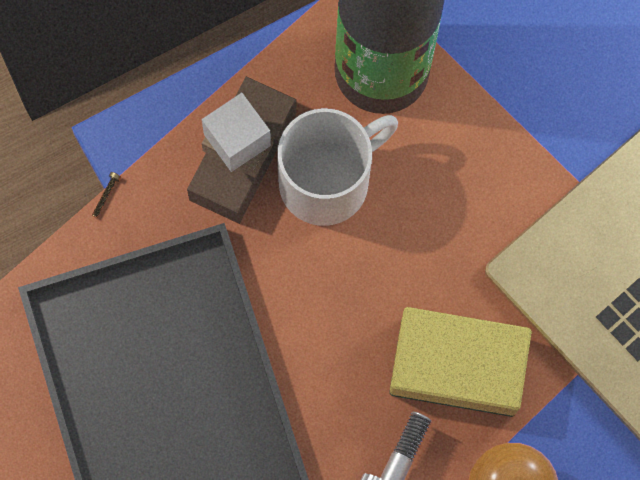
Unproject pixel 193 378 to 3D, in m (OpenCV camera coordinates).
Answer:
(-0.111, 0.122, 1.596)

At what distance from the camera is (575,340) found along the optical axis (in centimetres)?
160.0

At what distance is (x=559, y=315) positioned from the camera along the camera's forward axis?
1605mm

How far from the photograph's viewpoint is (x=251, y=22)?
2360 mm

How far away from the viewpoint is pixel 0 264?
7.457ft

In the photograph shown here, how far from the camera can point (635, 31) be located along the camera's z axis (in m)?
1.689

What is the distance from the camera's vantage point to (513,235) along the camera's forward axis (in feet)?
5.368

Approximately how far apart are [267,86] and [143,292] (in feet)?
0.707

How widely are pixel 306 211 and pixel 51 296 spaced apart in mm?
239

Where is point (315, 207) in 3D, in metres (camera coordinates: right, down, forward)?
(-0.004, -0.028, 1.581)

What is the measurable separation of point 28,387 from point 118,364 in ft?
0.267

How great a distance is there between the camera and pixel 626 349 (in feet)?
5.240

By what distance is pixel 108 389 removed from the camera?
159.2 centimetres

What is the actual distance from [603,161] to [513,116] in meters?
0.092

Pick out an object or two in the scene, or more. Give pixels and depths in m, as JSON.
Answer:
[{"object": "bolt", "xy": [106, 193], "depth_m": 1.633}]
